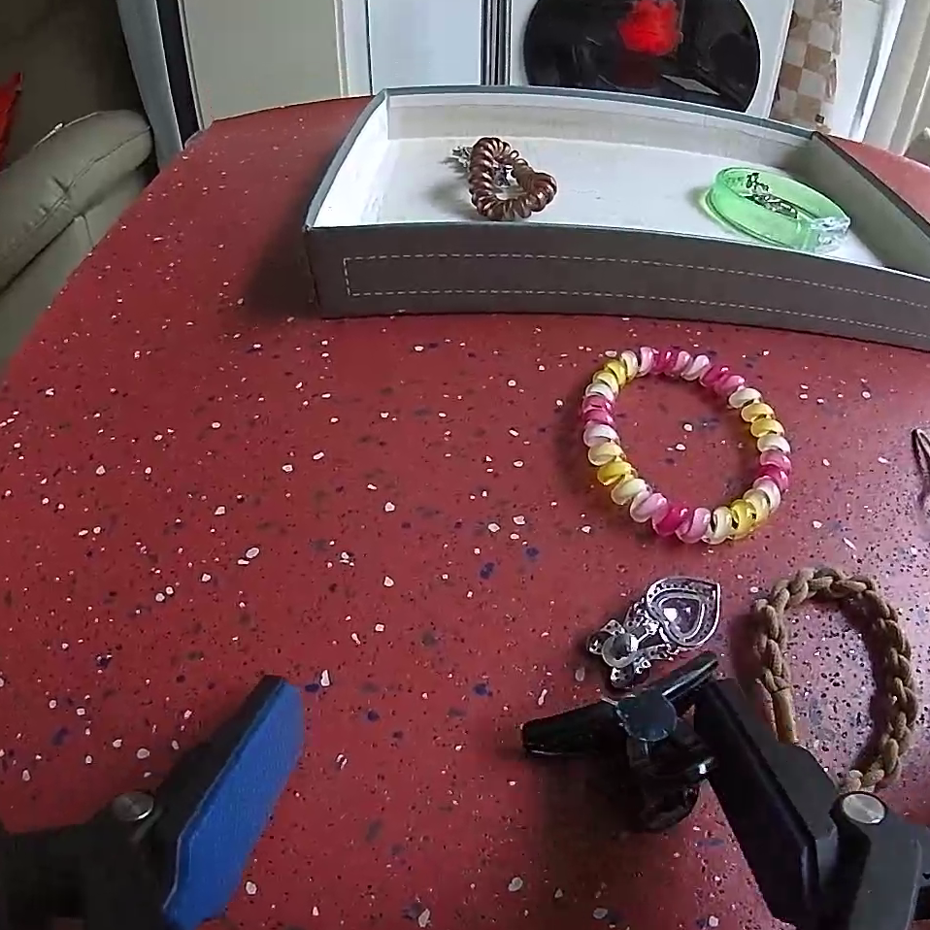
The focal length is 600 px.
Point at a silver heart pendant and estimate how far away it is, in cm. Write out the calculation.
Position in the image: (672, 621)
Edges: (640, 598), (678, 655)
Apparent size = sqrt((678 - 640)^2 + (655 - 598)^2) = 69 px
Actual size ≈ 1.5 cm
Depth = focal length * actual size / apparent size = 600 * 1.5 / 69 = 13.0 cm
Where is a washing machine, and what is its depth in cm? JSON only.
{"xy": [623, 25], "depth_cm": 85.9}
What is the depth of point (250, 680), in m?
0.12
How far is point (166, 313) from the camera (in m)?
0.21
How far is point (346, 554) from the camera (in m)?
0.14
